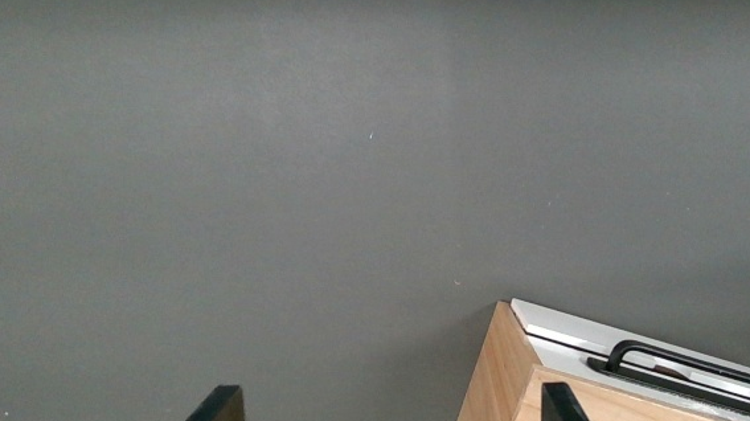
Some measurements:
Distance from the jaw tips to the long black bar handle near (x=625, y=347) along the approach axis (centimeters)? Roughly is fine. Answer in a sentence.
The forward distance from the fingertips along the gripper's pointing direction to the long black bar handle near (x=625, y=347) is 31 centimeters.
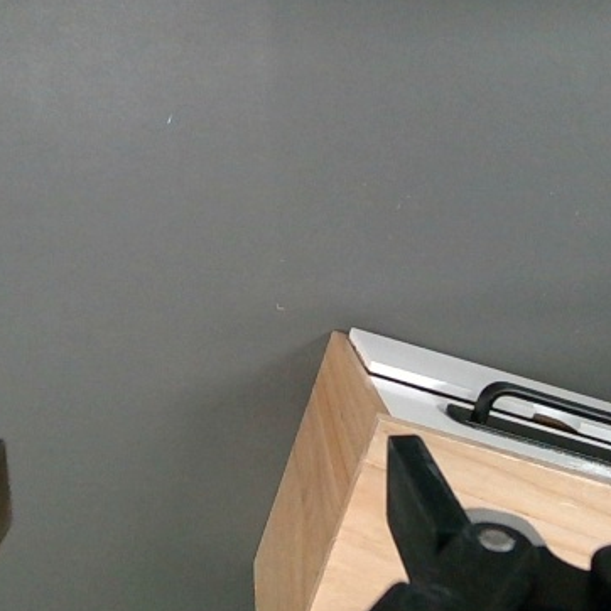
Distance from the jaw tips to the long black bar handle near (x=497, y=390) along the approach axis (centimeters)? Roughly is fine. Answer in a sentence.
The forward distance from the fingertips along the gripper's pointing direction to the long black bar handle near (x=497, y=390) is 31 centimeters.
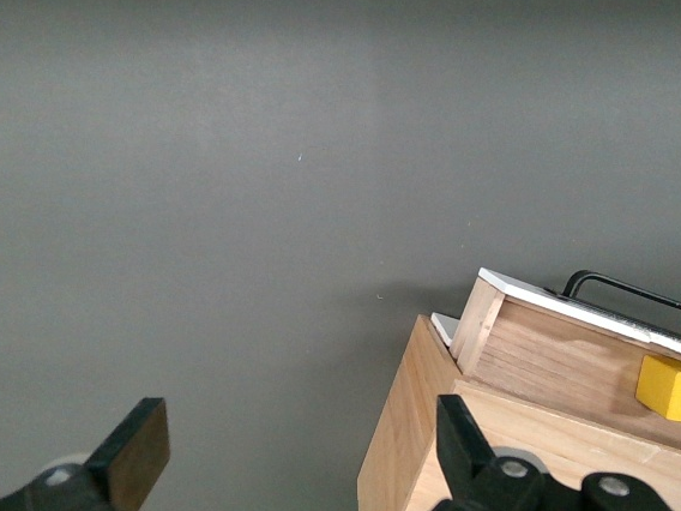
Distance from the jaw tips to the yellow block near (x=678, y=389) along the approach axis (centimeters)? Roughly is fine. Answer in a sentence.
The forward distance from the fingertips along the gripper's pointing direction to the yellow block near (x=678, y=389) is 25 centimeters.
